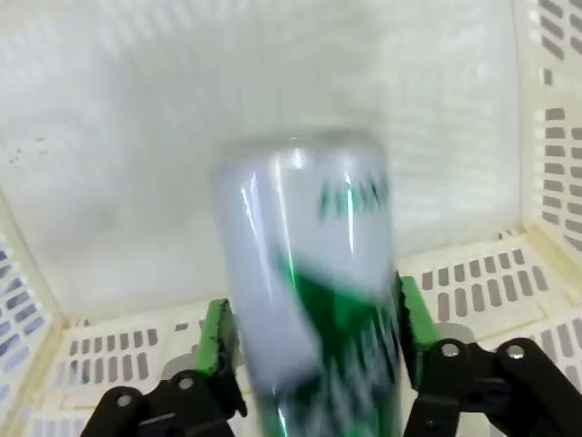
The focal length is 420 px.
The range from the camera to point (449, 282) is 255 millimetres.
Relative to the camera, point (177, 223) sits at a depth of 266 millimetres.
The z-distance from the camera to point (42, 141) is 234 millimetres.
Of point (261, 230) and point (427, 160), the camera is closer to point (261, 230).
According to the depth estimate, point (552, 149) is 220 millimetres from the camera.
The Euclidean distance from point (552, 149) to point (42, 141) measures 317 millimetres.
